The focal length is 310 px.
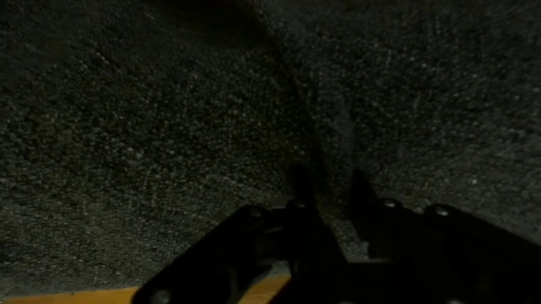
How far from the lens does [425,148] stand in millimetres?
165

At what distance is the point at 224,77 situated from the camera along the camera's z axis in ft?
0.514

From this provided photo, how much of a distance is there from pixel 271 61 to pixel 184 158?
2.63 inches

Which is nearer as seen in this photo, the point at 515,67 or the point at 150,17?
the point at 515,67

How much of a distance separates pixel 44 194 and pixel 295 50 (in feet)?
0.511

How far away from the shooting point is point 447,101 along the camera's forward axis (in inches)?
6.15

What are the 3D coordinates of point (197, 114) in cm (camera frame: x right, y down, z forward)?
(-3.8, -2.0, 15.6)

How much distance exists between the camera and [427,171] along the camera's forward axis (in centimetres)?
16.9

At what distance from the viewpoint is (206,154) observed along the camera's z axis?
159 mm

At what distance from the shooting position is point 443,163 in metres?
0.167

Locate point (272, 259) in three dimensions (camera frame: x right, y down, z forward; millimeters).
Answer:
(0, 42, 122)

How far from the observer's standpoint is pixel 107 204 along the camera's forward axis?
0.171 metres

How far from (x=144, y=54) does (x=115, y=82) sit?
0.072 ft

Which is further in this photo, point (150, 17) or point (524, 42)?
point (150, 17)

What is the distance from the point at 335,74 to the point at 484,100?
75mm

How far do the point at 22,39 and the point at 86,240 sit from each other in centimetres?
12.3

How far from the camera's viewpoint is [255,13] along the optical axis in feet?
0.515

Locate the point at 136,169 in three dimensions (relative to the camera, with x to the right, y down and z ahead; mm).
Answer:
(-70, 8, 161)

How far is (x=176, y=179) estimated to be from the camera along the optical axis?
163 mm

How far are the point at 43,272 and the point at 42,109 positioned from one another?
0.115m
